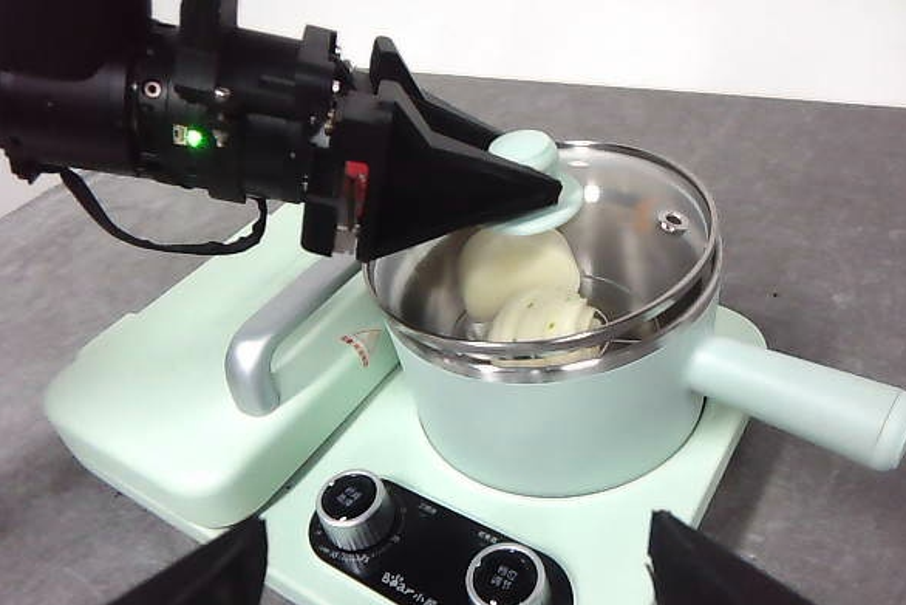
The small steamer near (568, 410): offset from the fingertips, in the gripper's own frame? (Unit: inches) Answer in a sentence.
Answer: Move 1.8 inches to the right, 1.9 inches down and 6.2 inches forward.
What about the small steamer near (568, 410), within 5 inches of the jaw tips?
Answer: no
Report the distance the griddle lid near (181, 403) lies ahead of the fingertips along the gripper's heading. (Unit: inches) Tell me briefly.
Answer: About 9.3 inches along the axis.
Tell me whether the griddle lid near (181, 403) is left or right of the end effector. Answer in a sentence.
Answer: Pretty sure it's left.
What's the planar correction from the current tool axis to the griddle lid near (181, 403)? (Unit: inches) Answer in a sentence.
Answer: To center the griddle lid near (181, 403) on the tool axis, the gripper moves 5.8 inches to the left and 3.1 inches down.
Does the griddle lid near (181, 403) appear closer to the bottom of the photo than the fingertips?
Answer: No.
